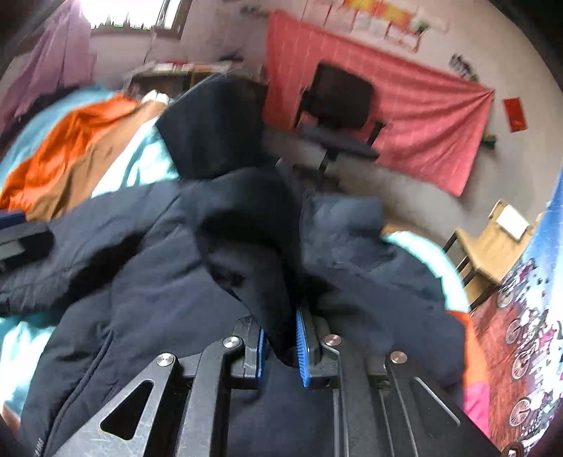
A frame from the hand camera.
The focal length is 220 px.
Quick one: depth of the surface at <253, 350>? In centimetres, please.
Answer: 7.5 cm
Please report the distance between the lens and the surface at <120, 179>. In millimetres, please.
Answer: 283 mm
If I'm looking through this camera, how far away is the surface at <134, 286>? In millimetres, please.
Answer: 188 mm
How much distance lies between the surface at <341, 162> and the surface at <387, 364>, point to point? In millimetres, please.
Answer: 1724 mm
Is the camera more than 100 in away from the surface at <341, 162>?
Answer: nope
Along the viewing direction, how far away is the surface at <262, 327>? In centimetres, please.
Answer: 8.9 cm
